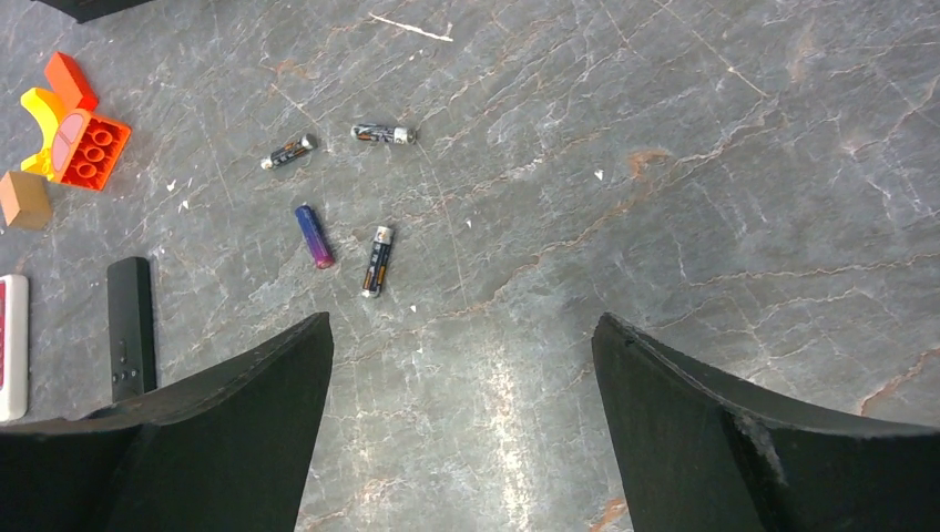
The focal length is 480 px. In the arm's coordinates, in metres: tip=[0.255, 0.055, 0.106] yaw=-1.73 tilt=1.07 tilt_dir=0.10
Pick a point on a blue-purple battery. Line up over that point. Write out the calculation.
Blue-purple battery: at (312, 227)
Spot straight below the gripper: (549, 324)
Offset right in the picture ~ -0.147 m
Offset up in the picture ~ 0.060 m
Picture right, in the arm's axes = (cos(yaw), sin(yaw)) = (cos(-1.73), sin(-1.73)) = (-0.159, -0.987)
Picture up, in the arm's axes = (-sin(yaw), cos(yaw)) = (0.987, -0.159)
Move = offset right * picture right + offset up * picture up = -0.147 * (-0.159, -0.987) + 0.060 * (0.987, -0.159) = (0.083, 0.136) m
Target = tip + move = (0.255, 0.055) + (0.083, 0.136) = (0.338, 0.191) m
Distance to move = sqrt(0.083**2 + 0.136**2) = 0.159 m
Lined up before moving (within 0.02 m)? 0.159 >= 0.02, so no
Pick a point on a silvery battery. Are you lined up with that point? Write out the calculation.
Silvery battery: at (367, 132)
Spot straight below the gripper: (549, 324)
Offset right in the picture ~ -0.106 m
Offset up in the picture ~ 0.115 m
Picture right, in the arm's axes = (cos(yaw), sin(yaw)) = (cos(-1.73), sin(-1.73)) = (-0.159, -0.987)
Picture up, in the arm's axes = (-sin(yaw), cos(yaw)) = (0.987, -0.159)
Move = offset right * picture right + offset up * picture up = -0.106 * (-0.159, -0.987) + 0.115 * (0.987, -0.159) = (0.130, 0.086) m
Target = tip + move = (0.255, 0.055) + (0.130, 0.086) = (0.385, 0.141) m
Distance to move = sqrt(0.130**2 + 0.086**2) = 0.156 m
Lined up (within 0.02 m)? 0.156 >= 0.02, so no
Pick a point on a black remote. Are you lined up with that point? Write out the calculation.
Black remote: at (129, 272)
Spot straight below the gripper: (549, 324)
Offset right in the picture ~ -0.330 m
Offset up in the picture ~ 0.040 m
Picture right, in the arm's axes = (cos(yaw), sin(yaw)) = (cos(-1.73), sin(-1.73)) = (-0.159, -0.987)
Picture up, in the arm's axes = (-sin(yaw), cos(yaw)) = (0.987, -0.159)
Move = offset right * picture right + offset up * picture up = -0.330 * (-0.159, -0.987) + 0.040 * (0.987, -0.159) = (0.092, 0.319) m
Target = tip + move = (0.255, 0.055) + (0.092, 0.319) = (0.347, 0.374) m
Distance to move = sqrt(0.092**2 + 0.319**2) = 0.332 m
Lined up (within 0.02 m)? 0.332 >= 0.02, so no
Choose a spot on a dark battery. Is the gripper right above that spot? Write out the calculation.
Dark battery: at (374, 282)
Spot straight below the gripper: (549, 324)
Offset right in the picture ~ -0.100 m
Offset up in the picture ~ 0.024 m
Picture right, in the arm's axes = (cos(yaw), sin(yaw)) = (cos(-1.73), sin(-1.73)) = (-0.159, -0.987)
Picture up, in the arm's axes = (-sin(yaw), cos(yaw)) = (0.987, -0.159)
Move = offset right * picture right + offset up * picture up = -0.100 * (-0.159, -0.987) + 0.024 * (0.987, -0.159) = (0.040, 0.095) m
Target = tip + move = (0.255, 0.055) + (0.040, 0.095) = (0.295, 0.150) m
Distance to move = sqrt(0.040**2 + 0.095**2) = 0.103 m
Lined up (within 0.02 m)? 0.103 >= 0.02, so no
